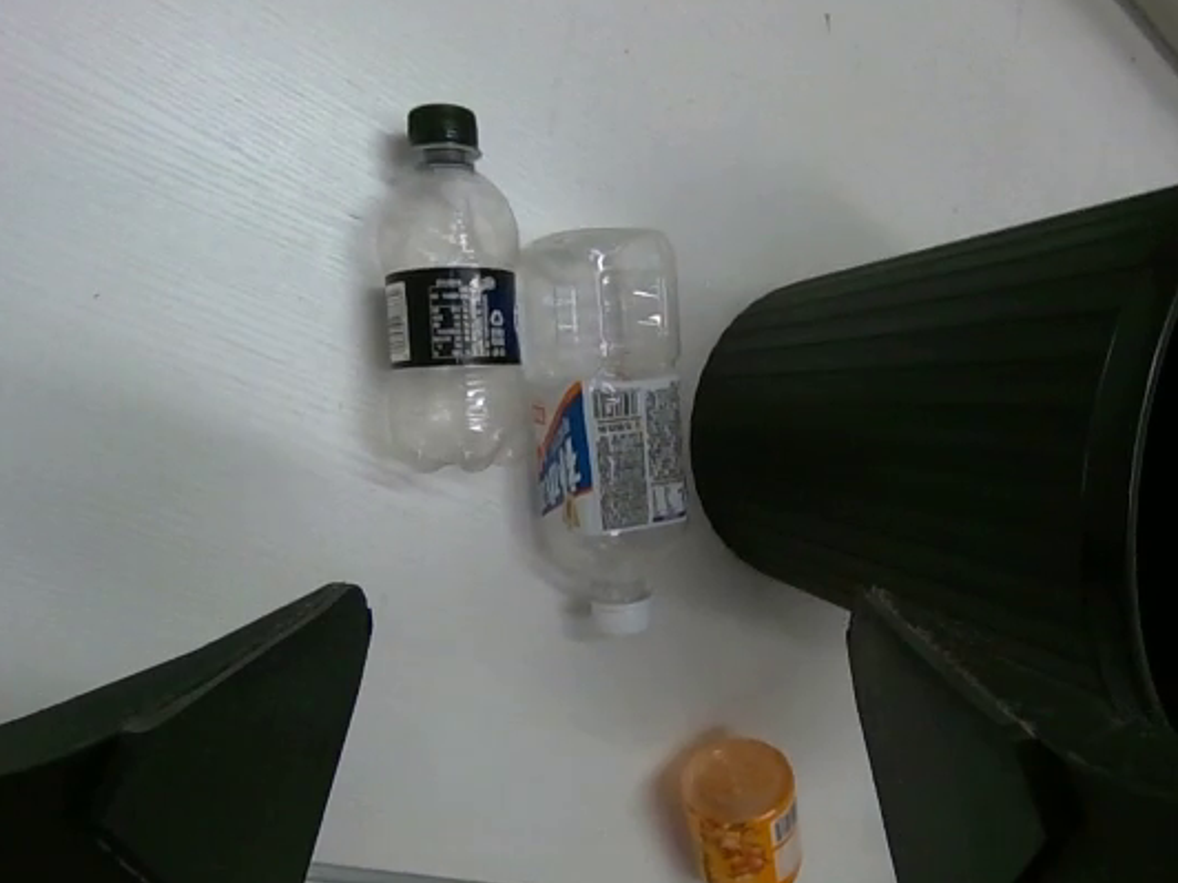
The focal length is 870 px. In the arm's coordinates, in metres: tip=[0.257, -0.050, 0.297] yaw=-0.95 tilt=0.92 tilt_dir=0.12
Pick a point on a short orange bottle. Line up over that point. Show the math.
Short orange bottle: pixel (736, 782)
Where the gripper would land: (292, 485)
Offset right in the image ≈ 0.221 m
Offset up in the image ≈ -0.174 m
Image right, in the arm's axes = (cos(yaw), sin(yaw)) = (cos(-0.95), sin(-0.95)) = (0.582, -0.813)
Image up, in the arm's axes = (-sin(yaw), cos(yaw)) = (0.813, 0.582)
Move = offset right × image right + offset up × image up = 0.221 × (0.582, -0.813) + (-0.174) × (0.813, 0.582) = (-0.013, -0.281) m
New position = tip + move = (0.257, -0.050) + (-0.013, -0.281) = (0.244, -0.331) m
Length of the move = √((-0.013)² + (-0.281)²) = 0.281 m
Lined up already (within 0.02 m)? 0.281 ≥ 0.02, so no
